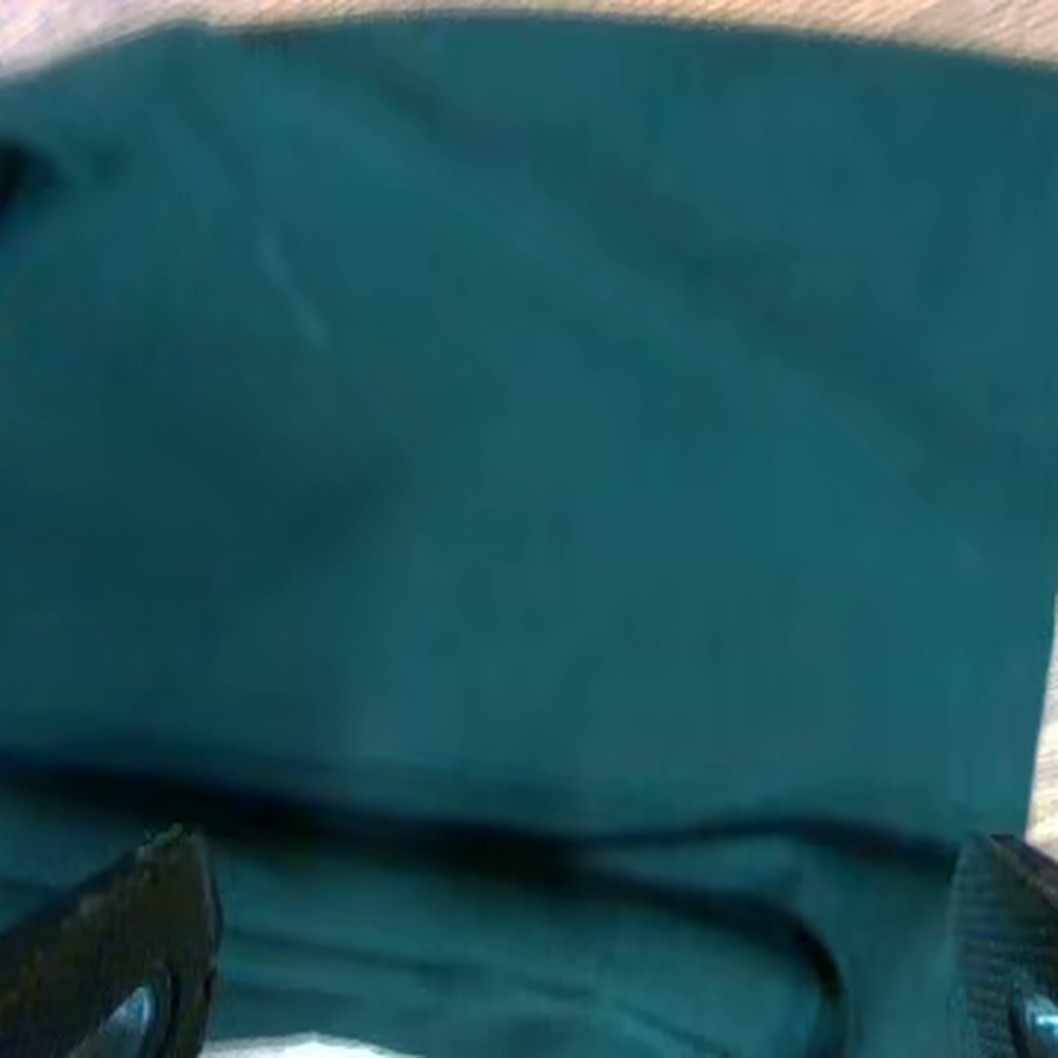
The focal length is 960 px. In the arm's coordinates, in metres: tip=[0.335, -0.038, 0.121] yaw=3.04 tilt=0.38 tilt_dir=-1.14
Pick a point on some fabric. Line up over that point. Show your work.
Fabric: at (409, 442)
Where the gripper would land: (717, 617)
Offset right in the picture ≈ -0.076 m
Offset up in the picture ≈ 0.040 m
Picture right, in the arm's axes = (cos(yaw), sin(yaw)) = (cos(3.04), sin(3.04)) = (-0.995, 0.101)
Picture up, in the arm's axes = (-sin(yaw), cos(yaw)) = (-0.101, -0.995)
Move = offset right × picture right + offset up × picture up = -0.076 × (-0.995, 0.101) + 0.040 × (-0.101, -0.995) = (0.072, -0.047) m
New position = tip + move = (0.335, -0.038) + (0.072, -0.047) = (0.407, -0.085) m
Distance to move = √(0.072² + (-0.047)²) = 0.086 m
Lined up already (within 0.02 m)? 0.086 ≥ 0.02, so no
